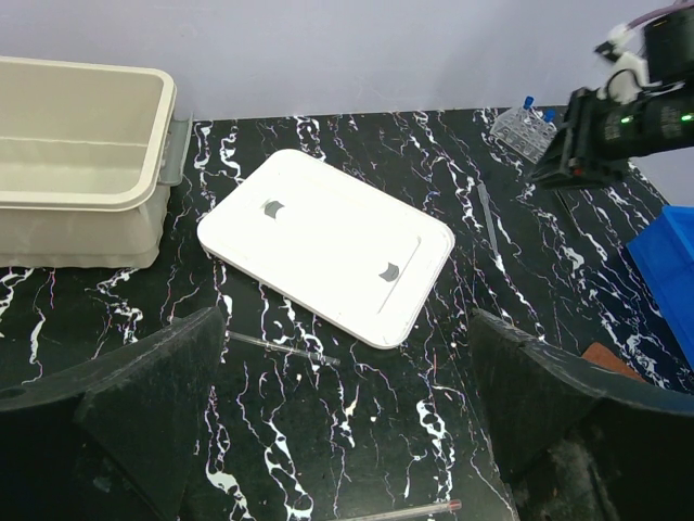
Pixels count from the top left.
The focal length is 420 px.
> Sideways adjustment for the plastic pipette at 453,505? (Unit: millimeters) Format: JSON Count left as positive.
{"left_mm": -105}
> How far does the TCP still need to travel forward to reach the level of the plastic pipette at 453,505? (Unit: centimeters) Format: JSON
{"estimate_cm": 0.5}
